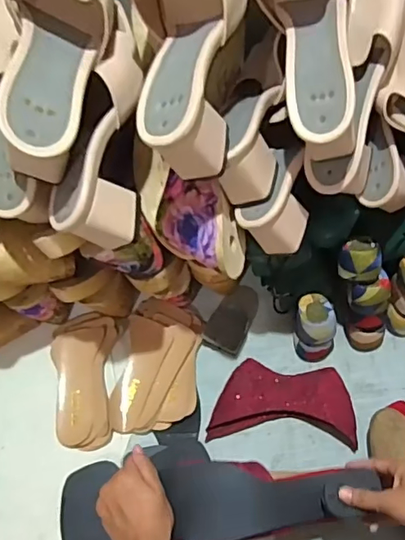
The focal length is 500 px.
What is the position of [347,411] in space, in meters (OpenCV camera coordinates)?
(0.187, 0.183, 0.614)

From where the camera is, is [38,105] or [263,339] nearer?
[38,105]

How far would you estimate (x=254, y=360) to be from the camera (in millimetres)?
672

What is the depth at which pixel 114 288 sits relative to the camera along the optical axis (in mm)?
648

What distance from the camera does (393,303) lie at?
25.56 inches

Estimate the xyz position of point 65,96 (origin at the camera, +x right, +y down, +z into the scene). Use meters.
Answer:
(-0.103, -0.126, 0.482)

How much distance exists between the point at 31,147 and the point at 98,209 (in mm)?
68

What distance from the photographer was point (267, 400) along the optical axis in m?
0.628

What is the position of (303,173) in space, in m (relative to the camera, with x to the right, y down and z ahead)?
(0.105, -0.089, 0.543)

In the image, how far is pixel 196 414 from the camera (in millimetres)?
655

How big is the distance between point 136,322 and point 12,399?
186 millimetres

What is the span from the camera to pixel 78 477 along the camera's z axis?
62.4 cm

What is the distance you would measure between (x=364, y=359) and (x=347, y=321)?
0.193 ft

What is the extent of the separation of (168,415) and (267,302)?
20.6 cm

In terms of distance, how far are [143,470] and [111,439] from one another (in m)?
0.150

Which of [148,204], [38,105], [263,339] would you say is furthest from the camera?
[263,339]

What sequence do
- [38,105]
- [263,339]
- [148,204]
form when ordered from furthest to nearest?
[263,339] > [148,204] > [38,105]

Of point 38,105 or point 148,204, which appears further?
point 148,204

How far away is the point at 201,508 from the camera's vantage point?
60.1cm

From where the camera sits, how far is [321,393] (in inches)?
24.58

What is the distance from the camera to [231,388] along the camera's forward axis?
648mm

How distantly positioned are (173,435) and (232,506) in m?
0.122
